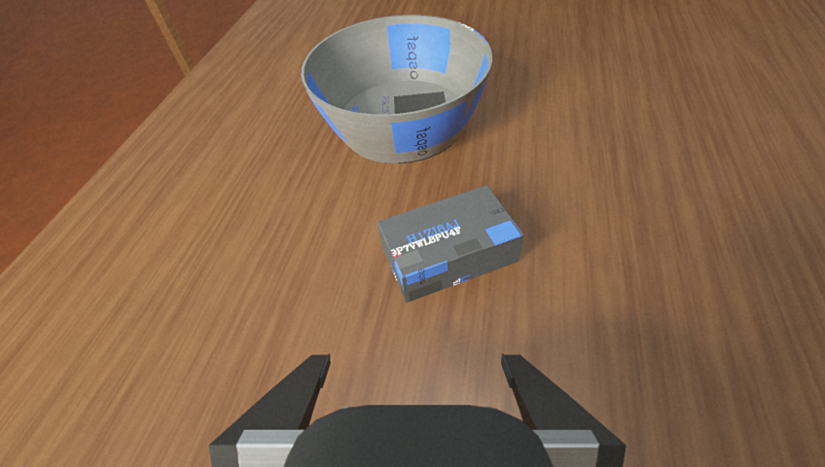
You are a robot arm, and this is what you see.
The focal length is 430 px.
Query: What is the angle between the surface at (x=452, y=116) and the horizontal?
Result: About 75 degrees
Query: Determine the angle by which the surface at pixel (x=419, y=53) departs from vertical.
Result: About 19 degrees
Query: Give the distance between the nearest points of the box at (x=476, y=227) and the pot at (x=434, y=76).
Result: About 53 millimetres
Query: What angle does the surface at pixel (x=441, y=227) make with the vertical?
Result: About 90 degrees
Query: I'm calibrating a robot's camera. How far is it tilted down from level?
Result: About 50 degrees
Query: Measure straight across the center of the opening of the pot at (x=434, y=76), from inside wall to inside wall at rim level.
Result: About 133 millimetres
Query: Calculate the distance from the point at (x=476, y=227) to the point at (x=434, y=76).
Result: About 185 millimetres
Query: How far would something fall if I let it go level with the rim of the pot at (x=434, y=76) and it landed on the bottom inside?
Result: About 49 millimetres
